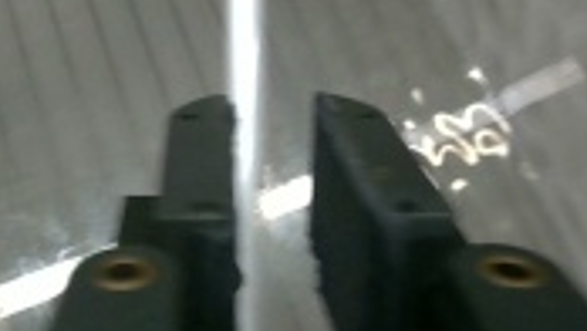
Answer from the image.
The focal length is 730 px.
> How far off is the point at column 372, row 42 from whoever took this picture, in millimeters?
around 194 mm
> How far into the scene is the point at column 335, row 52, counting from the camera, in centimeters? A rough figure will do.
around 19 cm
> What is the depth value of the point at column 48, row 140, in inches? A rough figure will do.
around 7 in
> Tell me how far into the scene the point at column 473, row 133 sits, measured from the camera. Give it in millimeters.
around 189 mm
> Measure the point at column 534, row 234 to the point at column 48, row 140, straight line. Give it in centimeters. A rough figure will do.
around 12 cm
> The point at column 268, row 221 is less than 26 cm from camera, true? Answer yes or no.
yes
